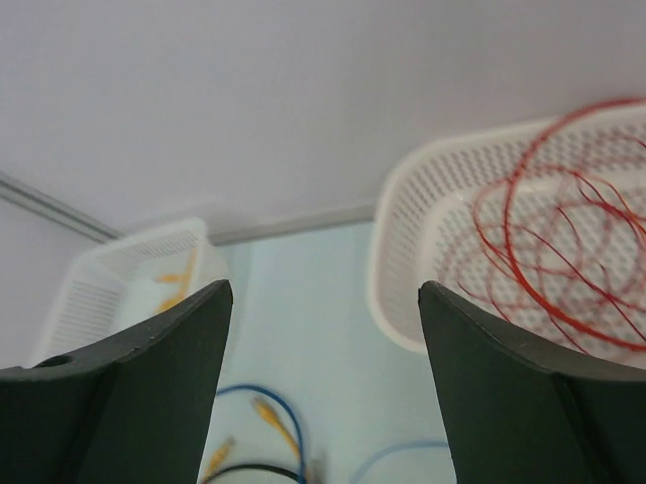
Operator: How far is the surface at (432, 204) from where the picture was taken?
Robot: Around 0.492 m.
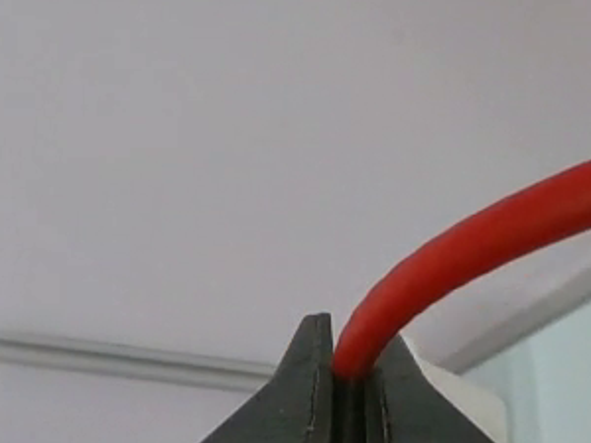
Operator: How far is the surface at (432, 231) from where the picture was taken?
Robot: Around 0.543 m.
